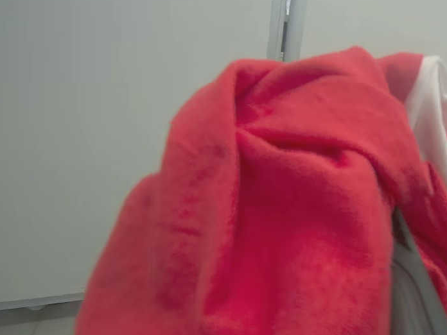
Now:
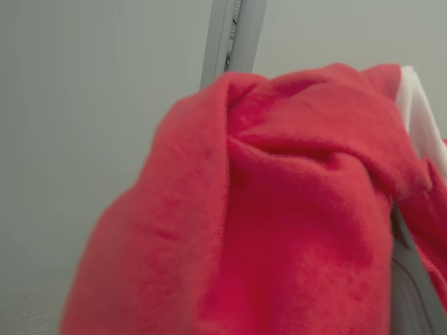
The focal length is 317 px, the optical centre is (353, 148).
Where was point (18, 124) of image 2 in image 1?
[150, 154]
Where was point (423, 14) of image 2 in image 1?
[410, 50]
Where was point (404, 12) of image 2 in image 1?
[395, 51]
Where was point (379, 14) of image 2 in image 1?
[376, 55]
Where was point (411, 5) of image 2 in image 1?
[400, 45]
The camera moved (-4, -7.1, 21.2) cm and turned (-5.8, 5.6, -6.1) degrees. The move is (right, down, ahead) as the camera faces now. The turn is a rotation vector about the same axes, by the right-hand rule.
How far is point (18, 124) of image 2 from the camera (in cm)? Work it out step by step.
Match in image 1: (150, 154)
Lens distortion: too large to triangulate
Estimated depth ≈ 41.0 cm
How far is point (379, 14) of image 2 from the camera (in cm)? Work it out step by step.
Match in image 1: (376, 55)
Lens distortion: small
With the camera's turn undone = (376, 55) rotated by (5.8, -5.6, 6.1) degrees = (357, 21)
Shift in x = 357 − 379 = -22 px
Pixels from centre = 357 − 353 = 4 px
Depth = (focal length × move right − pixels from centre × move ahead) / shift = (317 × (-4) − 4 × 21.2) / (-22) = (-1268 − 84.8) / (-22) = -1352.8 / (-22) = 61.5 cm
